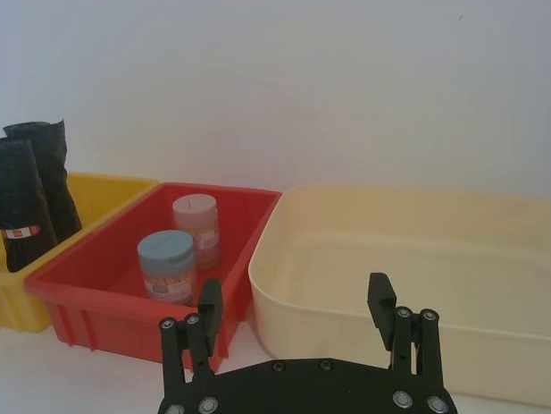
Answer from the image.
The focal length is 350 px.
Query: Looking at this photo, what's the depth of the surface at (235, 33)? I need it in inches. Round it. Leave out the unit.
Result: 17
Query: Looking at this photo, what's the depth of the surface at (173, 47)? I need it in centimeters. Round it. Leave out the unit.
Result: 46
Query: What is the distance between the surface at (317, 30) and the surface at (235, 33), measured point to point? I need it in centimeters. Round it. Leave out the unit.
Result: 10
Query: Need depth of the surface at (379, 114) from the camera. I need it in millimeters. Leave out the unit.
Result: 424
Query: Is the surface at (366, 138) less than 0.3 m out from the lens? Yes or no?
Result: no
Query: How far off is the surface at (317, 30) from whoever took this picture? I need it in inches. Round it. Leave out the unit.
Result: 16
